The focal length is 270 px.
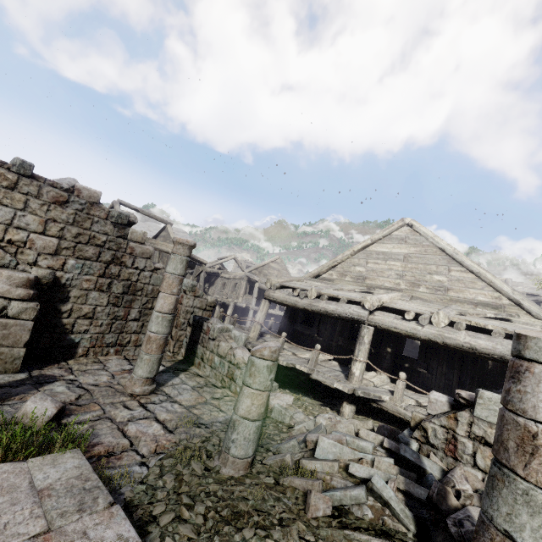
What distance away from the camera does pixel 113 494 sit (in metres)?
3.57

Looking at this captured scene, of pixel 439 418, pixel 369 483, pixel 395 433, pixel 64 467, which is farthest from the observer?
pixel 395 433

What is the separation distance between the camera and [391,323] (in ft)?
26.3

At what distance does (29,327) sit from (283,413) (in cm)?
634

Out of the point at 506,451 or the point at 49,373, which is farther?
the point at 49,373

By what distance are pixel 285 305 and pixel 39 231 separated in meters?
7.89

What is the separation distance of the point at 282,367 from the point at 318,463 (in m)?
7.97

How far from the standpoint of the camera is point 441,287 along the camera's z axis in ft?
31.2

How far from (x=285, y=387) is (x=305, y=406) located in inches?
98.7

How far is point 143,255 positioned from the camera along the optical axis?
8.80m

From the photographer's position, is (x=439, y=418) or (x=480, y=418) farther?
(x=439, y=418)

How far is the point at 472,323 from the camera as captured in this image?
701cm

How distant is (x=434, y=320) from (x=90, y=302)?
9699 millimetres

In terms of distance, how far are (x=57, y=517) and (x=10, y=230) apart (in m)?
6.43

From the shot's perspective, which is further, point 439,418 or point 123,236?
point 123,236

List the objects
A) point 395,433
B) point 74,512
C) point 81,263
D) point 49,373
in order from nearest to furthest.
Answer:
point 74,512 → point 395,433 → point 49,373 → point 81,263

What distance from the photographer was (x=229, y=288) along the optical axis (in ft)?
95.9

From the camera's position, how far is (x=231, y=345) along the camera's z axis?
8.77m

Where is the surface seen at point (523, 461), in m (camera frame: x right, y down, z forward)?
(2.22, 1.67, 2.38)

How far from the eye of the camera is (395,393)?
7453 millimetres

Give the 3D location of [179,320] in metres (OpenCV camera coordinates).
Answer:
(-3.38, 1.82, 9.96)

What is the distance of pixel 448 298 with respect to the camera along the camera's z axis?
9.30 meters

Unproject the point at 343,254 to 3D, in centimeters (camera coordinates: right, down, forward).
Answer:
(327, -75, 1223)
